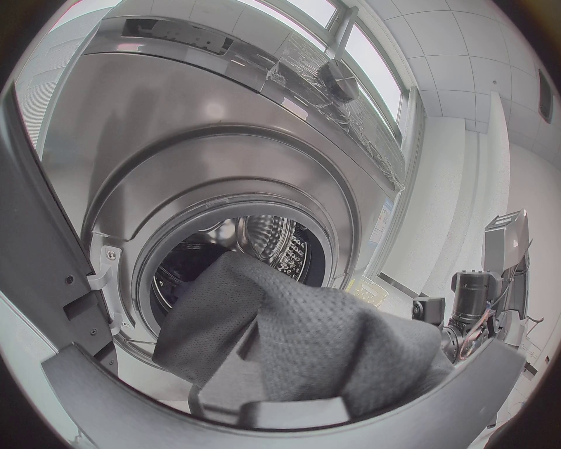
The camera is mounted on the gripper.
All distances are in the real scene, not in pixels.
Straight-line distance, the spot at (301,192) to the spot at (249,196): 68 mm.
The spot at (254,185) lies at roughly 156 mm from the camera.
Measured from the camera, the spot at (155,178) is 108 mm away.
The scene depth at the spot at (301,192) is 189 mm.
